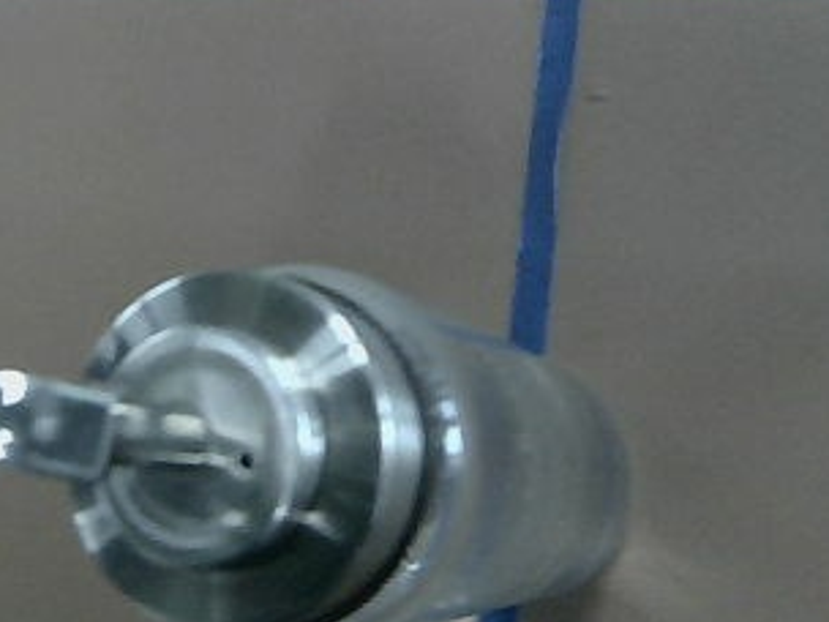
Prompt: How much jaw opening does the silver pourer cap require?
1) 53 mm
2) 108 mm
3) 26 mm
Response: 1

